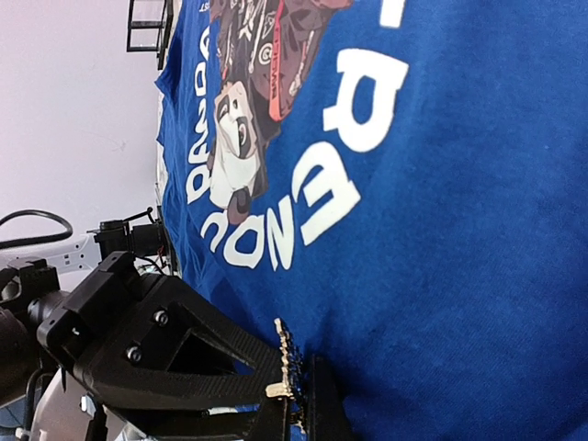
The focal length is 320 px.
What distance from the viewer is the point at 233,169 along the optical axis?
16.6cm

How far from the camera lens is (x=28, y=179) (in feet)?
1.916

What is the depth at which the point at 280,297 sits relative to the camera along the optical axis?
13.1 centimetres

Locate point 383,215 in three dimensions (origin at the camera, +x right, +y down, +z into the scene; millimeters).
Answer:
(24, -1, 75)

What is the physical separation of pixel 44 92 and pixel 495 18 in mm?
803

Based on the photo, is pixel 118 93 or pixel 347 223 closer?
pixel 347 223

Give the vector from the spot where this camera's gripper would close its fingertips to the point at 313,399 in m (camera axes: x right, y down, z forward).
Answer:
(0.006, -0.004, -0.019)

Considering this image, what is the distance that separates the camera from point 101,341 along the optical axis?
0.110 metres

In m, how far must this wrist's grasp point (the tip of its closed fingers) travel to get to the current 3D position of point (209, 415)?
0.049

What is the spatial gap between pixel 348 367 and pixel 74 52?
2.576 ft

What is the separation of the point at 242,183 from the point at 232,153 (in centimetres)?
2.0

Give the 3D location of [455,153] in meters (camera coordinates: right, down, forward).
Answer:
(0.034, -0.013, 0.057)

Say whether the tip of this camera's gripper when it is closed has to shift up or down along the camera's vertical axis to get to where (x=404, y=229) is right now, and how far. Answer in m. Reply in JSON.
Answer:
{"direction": "up", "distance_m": 0.049}

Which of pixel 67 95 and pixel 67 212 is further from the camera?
pixel 67 212

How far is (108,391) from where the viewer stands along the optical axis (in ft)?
0.307

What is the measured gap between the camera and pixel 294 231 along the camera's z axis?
4.62 inches

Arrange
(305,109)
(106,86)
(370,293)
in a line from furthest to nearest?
(106,86)
(305,109)
(370,293)

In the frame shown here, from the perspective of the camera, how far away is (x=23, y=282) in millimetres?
179

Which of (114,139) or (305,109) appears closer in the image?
(305,109)

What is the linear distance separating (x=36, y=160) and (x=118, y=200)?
0.237m

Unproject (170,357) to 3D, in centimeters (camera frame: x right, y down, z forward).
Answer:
(-4.9, 5.9, 12.0)

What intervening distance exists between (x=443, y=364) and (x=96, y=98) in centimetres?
77.8

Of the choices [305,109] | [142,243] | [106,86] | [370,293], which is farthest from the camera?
[106,86]

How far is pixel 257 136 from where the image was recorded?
0.138 metres

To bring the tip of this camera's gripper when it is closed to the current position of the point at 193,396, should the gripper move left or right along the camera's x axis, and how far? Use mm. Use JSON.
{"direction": "left", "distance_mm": 32}

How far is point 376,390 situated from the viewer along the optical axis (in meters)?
0.081

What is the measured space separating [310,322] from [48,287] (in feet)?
0.703
